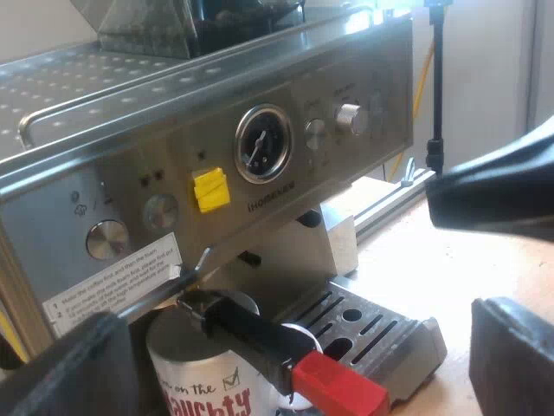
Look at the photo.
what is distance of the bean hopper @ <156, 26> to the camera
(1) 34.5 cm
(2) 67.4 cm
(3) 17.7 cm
1
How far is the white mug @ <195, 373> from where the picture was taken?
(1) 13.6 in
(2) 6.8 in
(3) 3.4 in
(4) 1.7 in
1
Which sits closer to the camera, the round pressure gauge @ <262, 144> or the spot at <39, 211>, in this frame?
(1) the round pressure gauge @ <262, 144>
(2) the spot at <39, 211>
2
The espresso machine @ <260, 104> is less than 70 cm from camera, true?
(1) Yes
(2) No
1
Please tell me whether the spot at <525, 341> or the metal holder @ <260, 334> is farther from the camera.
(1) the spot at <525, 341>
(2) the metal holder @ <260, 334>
2
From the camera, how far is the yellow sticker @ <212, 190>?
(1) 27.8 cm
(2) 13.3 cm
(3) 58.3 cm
1
